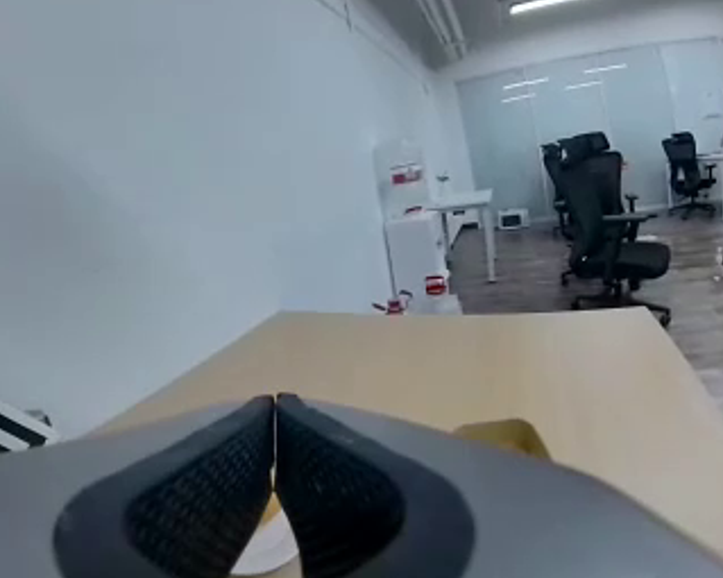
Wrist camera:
(1) Is the surface at [481, 148] or the surface at [393, 277] the nearer one?
Solution: the surface at [393, 277]
(2) Of the surface at [477, 300] and the surface at [422, 82], which has the smaller depth?
Solution: the surface at [477, 300]
(3) dist the surface at [481, 148] to the surface at [196, 227]?
Solution: approx. 4.47 m
